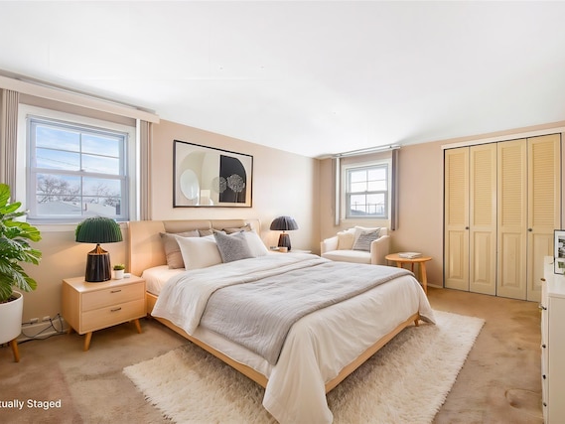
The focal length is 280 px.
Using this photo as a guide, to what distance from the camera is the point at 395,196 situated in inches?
186

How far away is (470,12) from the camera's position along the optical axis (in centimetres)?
179

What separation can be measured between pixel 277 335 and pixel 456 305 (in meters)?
2.99

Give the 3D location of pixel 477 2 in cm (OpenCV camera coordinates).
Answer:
(121, -130, 172)

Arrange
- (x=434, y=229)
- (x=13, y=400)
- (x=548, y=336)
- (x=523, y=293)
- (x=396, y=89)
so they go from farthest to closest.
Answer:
(x=434, y=229)
(x=523, y=293)
(x=396, y=89)
(x=13, y=400)
(x=548, y=336)

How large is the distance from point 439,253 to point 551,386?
122 inches

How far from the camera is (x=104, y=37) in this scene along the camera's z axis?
2.04m

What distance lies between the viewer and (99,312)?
2.50m

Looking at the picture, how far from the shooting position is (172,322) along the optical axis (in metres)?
2.48

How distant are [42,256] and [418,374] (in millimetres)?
3403

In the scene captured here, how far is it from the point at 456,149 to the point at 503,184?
0.81 meters

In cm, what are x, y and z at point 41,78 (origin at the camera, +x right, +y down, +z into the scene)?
(-220, -121, 259)

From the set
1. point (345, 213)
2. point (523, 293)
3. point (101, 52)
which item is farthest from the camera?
point (345, 213)

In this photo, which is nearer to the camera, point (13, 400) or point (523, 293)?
point (13, 400)

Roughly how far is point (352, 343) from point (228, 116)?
9.54ft

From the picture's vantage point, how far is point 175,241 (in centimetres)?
321

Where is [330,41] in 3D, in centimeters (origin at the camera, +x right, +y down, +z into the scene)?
(36, -128, 209)

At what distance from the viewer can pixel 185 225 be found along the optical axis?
3594 mm

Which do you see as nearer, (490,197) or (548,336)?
(548,336)

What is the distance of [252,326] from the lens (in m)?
1.79

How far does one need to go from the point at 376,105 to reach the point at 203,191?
2508 millimetres

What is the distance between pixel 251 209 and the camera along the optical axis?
458 centimetres

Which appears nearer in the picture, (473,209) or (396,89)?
(396,89)
